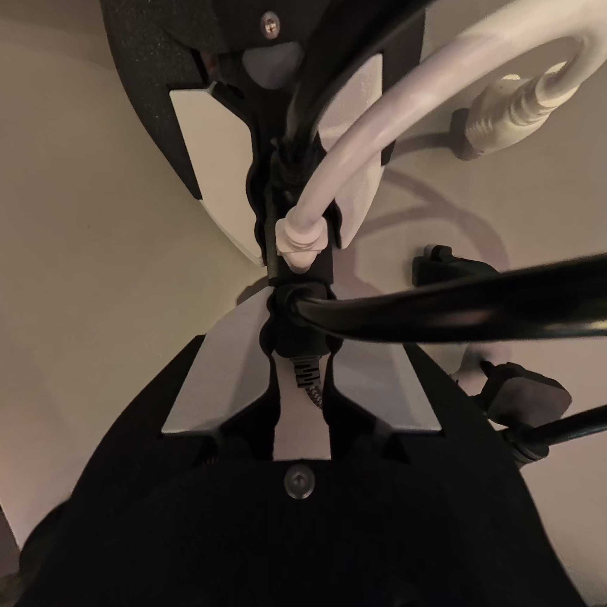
depth from camera for the surface at column 96, row 406 17.7 cm.
quick check: the surface at column 65, row 52 or the surface at column 310, row 194 closer to cam? The surface at column 310, row 194.
Estimate the distance between the camera and the surface at column 303, row 29. 7.7 cm.
What's the spatial distance between the surface at column 96, row 406 and the surface at column 65, row 52? 22.0 cm.
Determine whether the surface at column 555, row 391 or the surface at column 396, row 79 is closer to the camera. The surface at column 396, row 79.
Need depth of the surface at column 435, row 40 from the camera. 15.6 cm.
